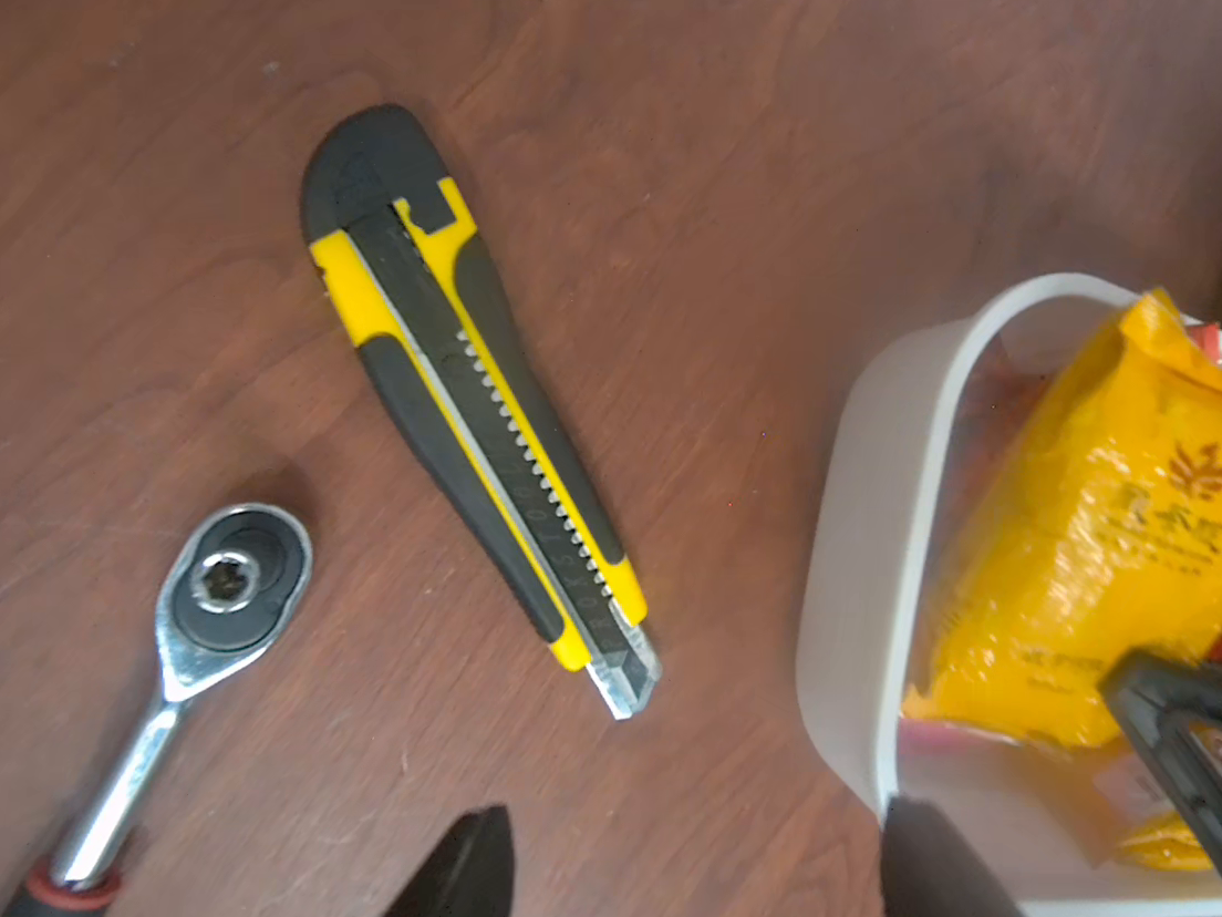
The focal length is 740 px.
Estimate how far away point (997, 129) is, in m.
0.28
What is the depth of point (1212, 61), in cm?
33.2
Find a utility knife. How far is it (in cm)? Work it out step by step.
Position in the image: (478, 416)
Opposite edges: (338, 125), (622, 718)
Size in the image = sqrt((622 - 338)**2 + (718 - 125)**2) = 657 px
Physical size ~ 16.5 cm
Distance = focal length * physical size / size in the image = 740 * 16.5 / 657 = 18.6 cm
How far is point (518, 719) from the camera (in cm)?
21.3
